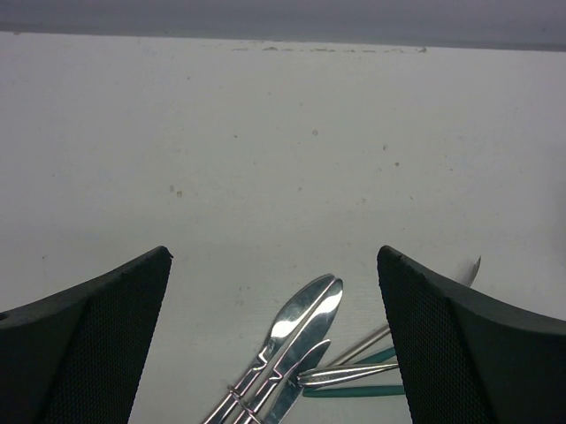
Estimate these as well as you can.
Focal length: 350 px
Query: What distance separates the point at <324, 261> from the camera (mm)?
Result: approximately 365 millimeters
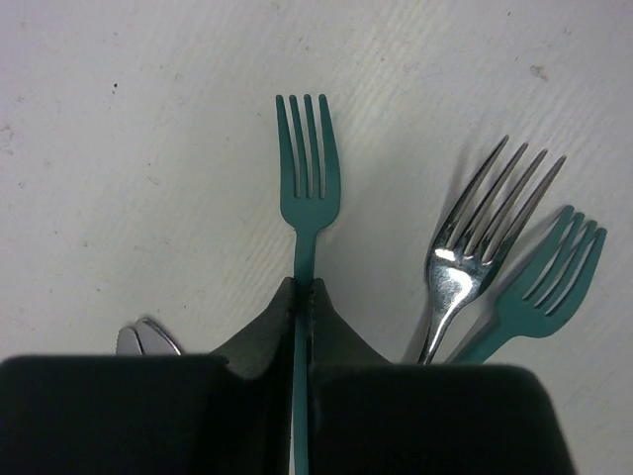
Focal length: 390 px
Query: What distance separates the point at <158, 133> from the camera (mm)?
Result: approximately 154 millimeters
